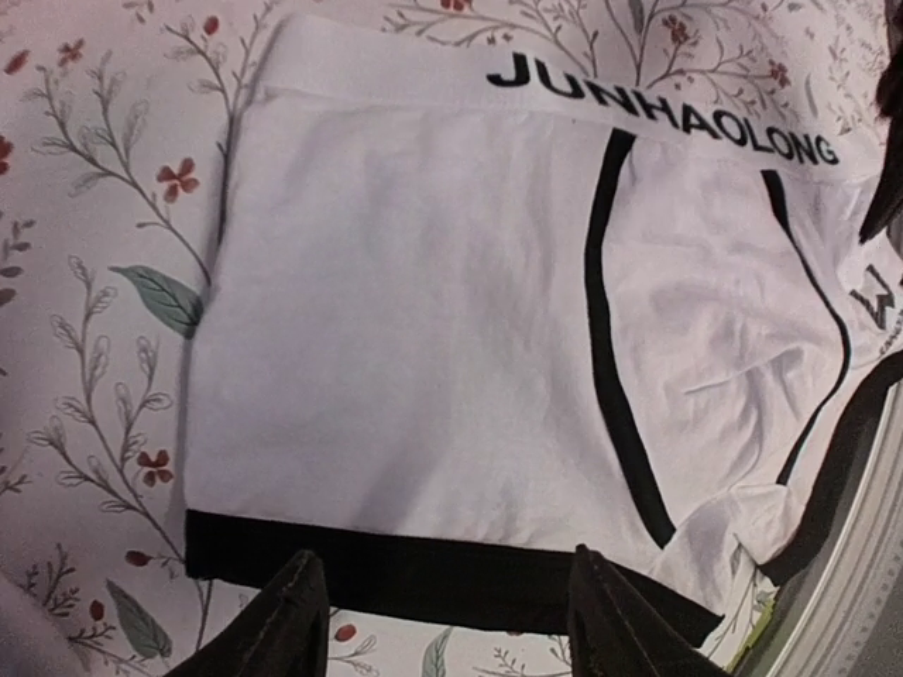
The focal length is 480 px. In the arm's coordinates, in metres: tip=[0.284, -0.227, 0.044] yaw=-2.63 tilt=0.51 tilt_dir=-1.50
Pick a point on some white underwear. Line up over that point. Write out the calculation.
White underwear: pixel (423, 309)
Spot straight below the gripper: (413, 504)
Error right in the picture ≈ 0.003 m
Error up in the picture ≈ 0.059 m
Picture right, in the arm's axes = (cos(yaw), sin(yaw)) = (cos(-2.63), sin(-2.63)) = (-0.872, -0.490)
Picture up, in the arm's axes = (-sin(yaw), cos(yaw)) = (0.490, -0.872)
Move = error right · picture right + error up · picture up = 0.003 · (-0.872, -0.490) + 0.059 · (0.490, -0.872) = (0.026, -0.053) m
Target = tip + move = (0.284, -0.227) + (0.026, -0.053) = (0.310, -0.280) m
Distance to move = √(0.026² + (-0.053)²) = 0.059 m
Already lined up (within 0.02 m)? 0.059 ≥ 0.02, so no
